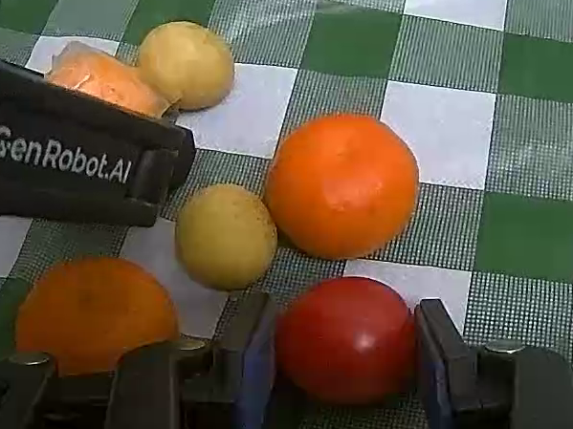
Query: Horizontally in the photo, is the path from the small yellow fruit @ (x=228, y=237) to the red tomato @ (x=350, y=335) to the right or to the left?
Result: right
Query: if the fingers only open to 4.5 cm, is the small yellow fruit @ (x=228, y=237) too wide for them?
Result: No.
Query: To drag the red tomato @ (x=350, y=335) across to the small yellow fruit @ (x=228, y=237), does it go up or down in the image?
Result: up
